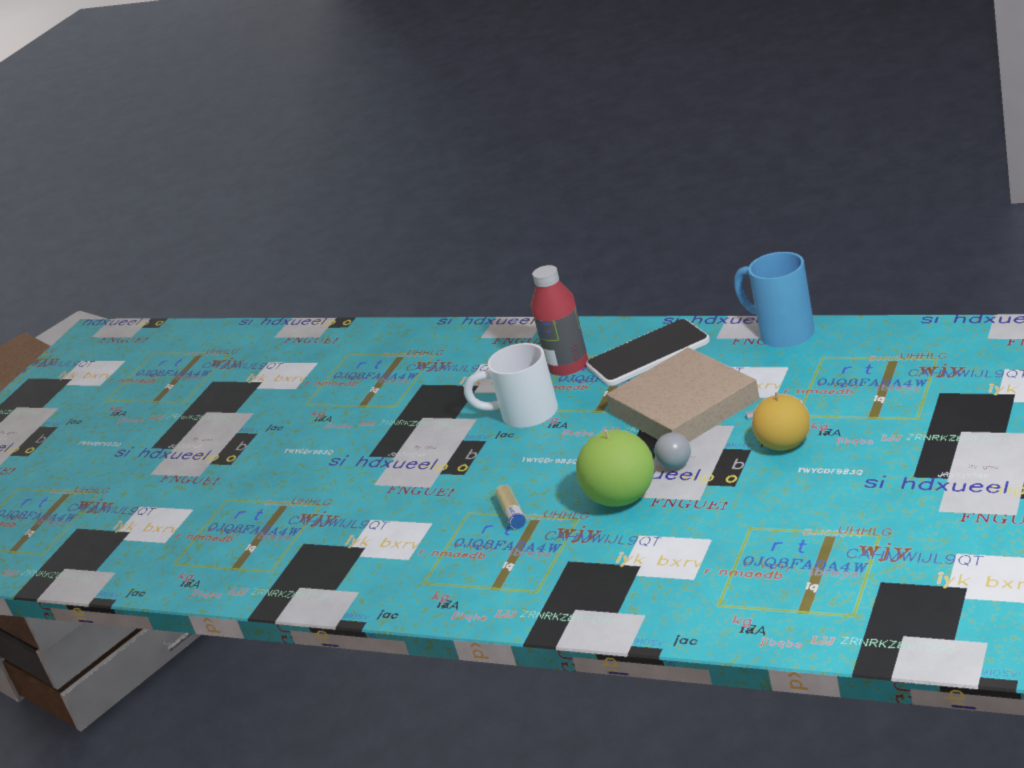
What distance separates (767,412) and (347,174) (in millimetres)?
3535

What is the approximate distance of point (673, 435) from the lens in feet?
5.826

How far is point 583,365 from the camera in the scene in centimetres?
201.8

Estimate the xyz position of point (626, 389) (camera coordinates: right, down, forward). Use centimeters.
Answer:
(13.4, 0.6, 190.0)

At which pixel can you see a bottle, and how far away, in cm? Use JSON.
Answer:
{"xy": [557, 323], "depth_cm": 197.8}

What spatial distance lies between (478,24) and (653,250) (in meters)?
2.194

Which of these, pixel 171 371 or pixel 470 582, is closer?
pixel 470 582

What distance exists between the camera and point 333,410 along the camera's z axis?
6.810ft

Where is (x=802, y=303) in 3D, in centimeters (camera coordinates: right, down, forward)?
(34.4, -9.5, 193.0)

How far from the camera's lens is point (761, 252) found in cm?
405.0

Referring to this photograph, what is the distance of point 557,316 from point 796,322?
0.937 ft

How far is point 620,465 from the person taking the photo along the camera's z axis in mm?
1708

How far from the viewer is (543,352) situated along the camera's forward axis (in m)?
1.923

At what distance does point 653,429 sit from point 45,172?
174.45 inches

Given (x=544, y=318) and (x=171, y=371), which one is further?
(x=171, y=371)

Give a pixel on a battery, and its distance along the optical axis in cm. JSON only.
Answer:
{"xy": [510, 507], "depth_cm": 176.9}

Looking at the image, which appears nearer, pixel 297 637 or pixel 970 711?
pixel 297 637

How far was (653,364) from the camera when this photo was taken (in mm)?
1978

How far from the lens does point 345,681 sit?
9.875 feet
